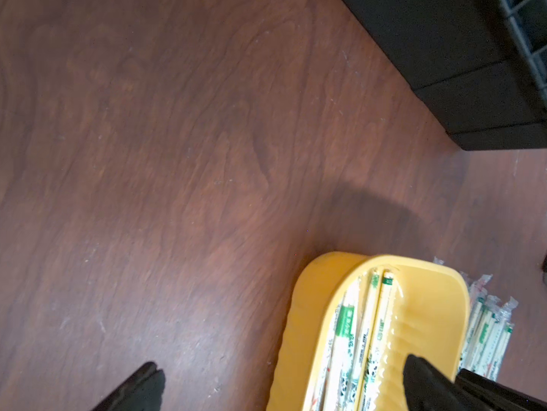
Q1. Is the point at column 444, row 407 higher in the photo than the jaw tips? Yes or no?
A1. No

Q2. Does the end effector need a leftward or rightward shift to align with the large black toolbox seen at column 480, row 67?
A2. Right

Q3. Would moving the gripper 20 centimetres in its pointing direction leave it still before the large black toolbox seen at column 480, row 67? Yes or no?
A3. No

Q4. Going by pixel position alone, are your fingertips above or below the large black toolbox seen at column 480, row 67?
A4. Below

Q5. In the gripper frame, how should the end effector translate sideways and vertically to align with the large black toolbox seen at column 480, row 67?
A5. 14.4 centimetres right; 9.7 centimetres up

